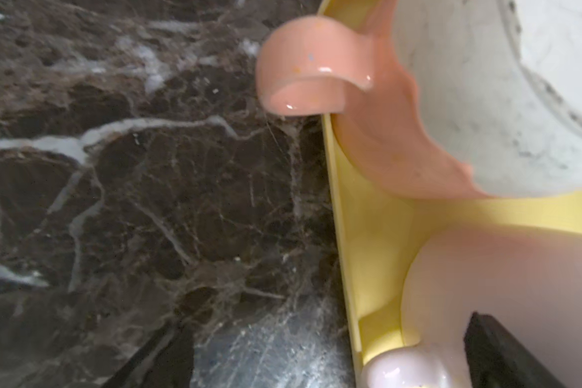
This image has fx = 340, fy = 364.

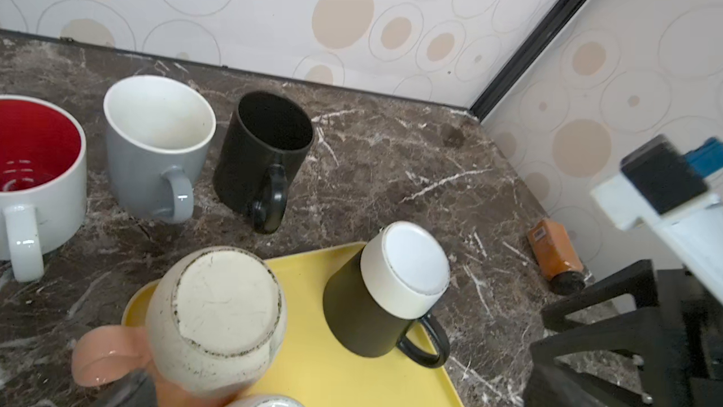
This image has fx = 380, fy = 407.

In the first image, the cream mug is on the right.
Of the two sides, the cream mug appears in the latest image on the left.
